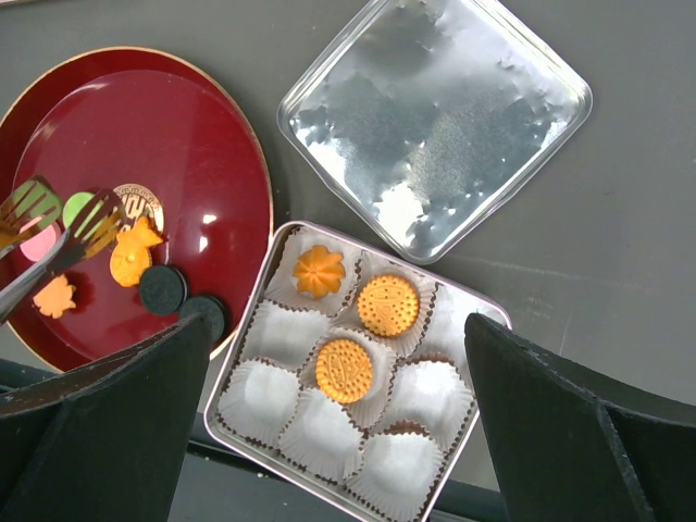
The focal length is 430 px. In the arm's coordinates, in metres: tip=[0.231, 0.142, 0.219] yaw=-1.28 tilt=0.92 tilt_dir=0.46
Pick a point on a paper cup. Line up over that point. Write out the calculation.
Paper cup: pixel (320, 440)
Where the gripper would land: (390, 297)
Error right in the picture ≈ -0.058 m
Error up in the picture ≈ -0.119 m
Picture right, in the arm's axes = (cos(yaw), sin(yaw)) = (cos(-1.28), sin(-1.28)) = (0.287, -0.958)
Picture up, in the arm's axes = (-sin(yaw), cos(yaw)) = (0.958, 0.287)
Move = error right · picture right + error up · picture up = -0.058 · (0.287, -0.958) + (-0.119) · (0.958, 0.287) = (-0.131, 0.021) m
Target = tip + move = (0.231, 0.142) + (-0.131, 0.021) = (0.100, 0.163) m
Length of the move = √((-0.131)² + 0.021²) = 0.133 m
Already lined up (within 0.02 m)? 0.133 ≥ 0.02, so no
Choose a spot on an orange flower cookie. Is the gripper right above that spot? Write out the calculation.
Orange flower cookie: pixel (320, 271)
Where the gripper would land: (390, 297)
Error right in the picture ≈ -0.057 m
Error up in the picture ≈ 0.020 m
Picture right, in the arm's axes = (cos(yaw), sin(yaw)) = (cos(-1.28), sin(-1.28)) = (0.287, -0.958)
Picture up, in the arm's axes = (-sin(yaw), cos(yaw)) = (0.958, 0.287)
Move = error right · picture right + error up · picture up = -0.057 · (0.287, -0.958) + 0.020 · (0.958, 0.287) = (0.003, 0.060) m
Target = tip + move = (0.231, 0.142) + (0.003, 0.060) = (0.234, 0.202) m
Length of the move = √(0.003² + 0.060²) = 0.060 m
Lined up (within 0.02 m)? 0.060 ≥ 0.02, so no
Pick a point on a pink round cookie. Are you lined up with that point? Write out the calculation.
Pink round cookie: pixel (35, 247)
Where the gripper would land: (390, 297)
Error right in the picture ≈ -0.346 m
Error up in the picture ≈ 0.042 m
Picture right, in the arm's axes = (cos(yaw), sin(yaw)) = (cos(-1.28), sin(-1.28)) = (0.287, -0.958)
Picture up, in the arm's axes = (-sin(yaw), cos(yaw)) = (0.958, 0.287)
Move = error right · picture right + error up · picture up = -0.346 · (0.287, -0.958) + 0.042 · (0.958, 0.287) = (-0.059, 0.344) m
Target = tip + move = (0.231, 0.142) + (-0.059, 0.344) = (0.172, 0.486) m
Length of the move = √((-0.059)² + 0.344²) = 0.349 m
Lined up (within 0.02 m)? 0.349 ≥ 0.02, so no
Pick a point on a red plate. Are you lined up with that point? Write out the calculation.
Red plate: pixel (120, 116)
Where the gripper would land: (390, 297)
Error right in the picture ≈ -0.255 m
Error up in the picture ≈ 0.164 m
Picture right, in the arm's axes = (cos(yaw), sin(yaw)) = (cos(-1.28), sin(-1.28)) = (0.287, -0.958)
Picture up, in the arm's axes = (-sin(yaw), cos(yaw)) = (0.958, 0.287)
Move = error right · picture right + error up · picture up = -0.255 · (0.287, -0.958) + 0.164 · (0.958, 0.287) = (0.084, 0.291) m
Target = tip + move = (0.231, 0.142) + (0.084, 0.291) = (0.315, 0.433) m
Length of the move = √(0.084² + 0.291²) = 0.303 m
Lined up (within 0.02 m)? 0.303 ≥ 0.02, so no
